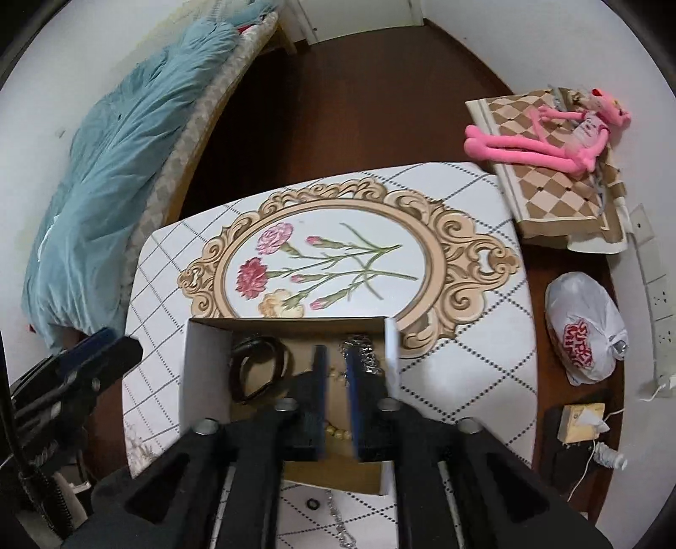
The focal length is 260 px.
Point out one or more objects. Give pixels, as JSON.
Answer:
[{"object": "thin silver chain", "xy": [338, 515]}, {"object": "pink plush toy", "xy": [549, 139]}, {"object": "cream bead string", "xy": [336, 432]}]

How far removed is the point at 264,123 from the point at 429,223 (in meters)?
1.24

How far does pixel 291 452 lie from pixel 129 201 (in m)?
0.55

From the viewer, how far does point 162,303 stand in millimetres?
321

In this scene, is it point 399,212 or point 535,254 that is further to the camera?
point 535,254

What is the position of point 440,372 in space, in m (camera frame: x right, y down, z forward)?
(0.087, 0.071, 0.198)

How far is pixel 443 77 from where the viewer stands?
87.9 cm

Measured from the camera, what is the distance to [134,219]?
0.39 m

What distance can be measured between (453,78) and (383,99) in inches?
16.12

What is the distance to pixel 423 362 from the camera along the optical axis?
0.20 m

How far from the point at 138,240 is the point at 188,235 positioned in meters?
0.19

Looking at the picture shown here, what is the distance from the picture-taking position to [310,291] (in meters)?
0.26

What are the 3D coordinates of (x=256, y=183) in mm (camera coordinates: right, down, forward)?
(-323, -421, 959)

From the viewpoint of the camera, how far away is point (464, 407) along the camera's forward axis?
182 millimetres

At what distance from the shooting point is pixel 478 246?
21.6 centimetres

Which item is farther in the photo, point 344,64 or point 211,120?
point 344,64

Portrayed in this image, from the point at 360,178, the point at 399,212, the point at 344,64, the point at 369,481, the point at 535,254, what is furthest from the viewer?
the point at 344,64

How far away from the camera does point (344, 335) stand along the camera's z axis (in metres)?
0.23
